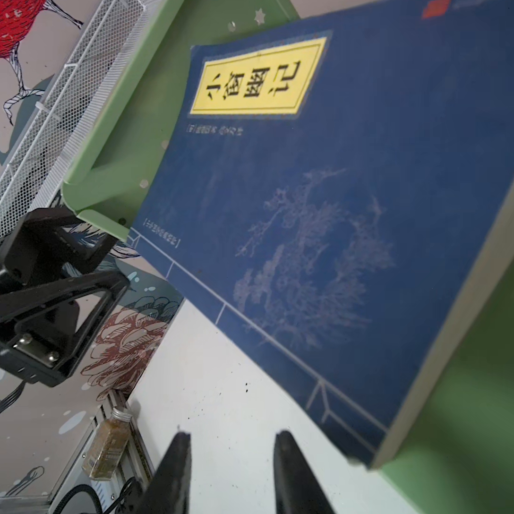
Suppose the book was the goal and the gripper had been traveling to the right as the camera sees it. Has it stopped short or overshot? Stopped short.
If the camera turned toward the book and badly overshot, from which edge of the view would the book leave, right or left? Left.
